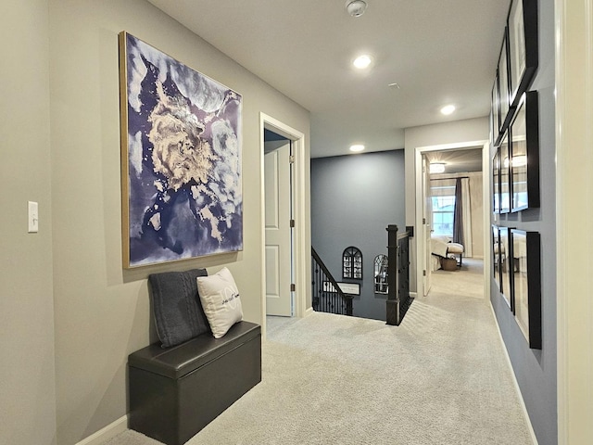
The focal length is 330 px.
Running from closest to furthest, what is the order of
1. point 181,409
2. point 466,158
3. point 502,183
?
point 181,409, point 502,183, point 466,158

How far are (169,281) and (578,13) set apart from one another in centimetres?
215

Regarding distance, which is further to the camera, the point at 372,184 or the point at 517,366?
the point at 372,184

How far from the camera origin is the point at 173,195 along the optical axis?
203cm

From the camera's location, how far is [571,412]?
1.06 metres

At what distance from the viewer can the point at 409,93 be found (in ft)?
11.1

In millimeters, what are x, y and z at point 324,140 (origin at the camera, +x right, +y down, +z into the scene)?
(473, -1372, 5477)

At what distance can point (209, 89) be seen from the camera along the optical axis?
2344 millimetres

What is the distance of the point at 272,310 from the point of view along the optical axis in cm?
387

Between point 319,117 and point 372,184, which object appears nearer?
point 319,117

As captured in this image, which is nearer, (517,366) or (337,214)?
(517,366)

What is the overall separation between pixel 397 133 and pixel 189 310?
164 inches

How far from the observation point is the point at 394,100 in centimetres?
359

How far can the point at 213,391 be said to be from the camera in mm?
1875

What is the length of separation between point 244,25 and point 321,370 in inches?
98.8

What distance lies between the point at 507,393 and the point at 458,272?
220 inches

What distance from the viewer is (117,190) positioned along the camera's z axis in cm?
176

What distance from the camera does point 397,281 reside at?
3.65 m

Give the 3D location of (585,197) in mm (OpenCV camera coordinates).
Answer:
(923, -79, 1047)

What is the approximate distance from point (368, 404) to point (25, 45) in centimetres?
244

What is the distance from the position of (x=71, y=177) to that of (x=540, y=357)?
7.57ft

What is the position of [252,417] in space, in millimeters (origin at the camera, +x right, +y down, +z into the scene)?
(-254, 1125, 1888)

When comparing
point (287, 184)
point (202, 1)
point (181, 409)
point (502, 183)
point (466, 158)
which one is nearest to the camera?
point (181, 409)
